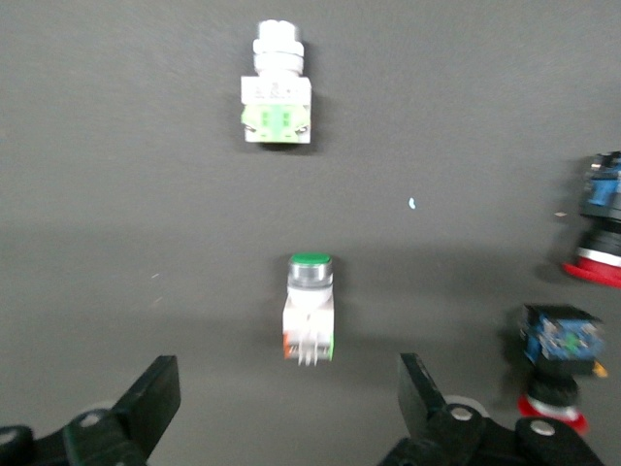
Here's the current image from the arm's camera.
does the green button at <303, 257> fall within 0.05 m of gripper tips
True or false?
False.

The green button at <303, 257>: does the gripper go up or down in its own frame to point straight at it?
Up.

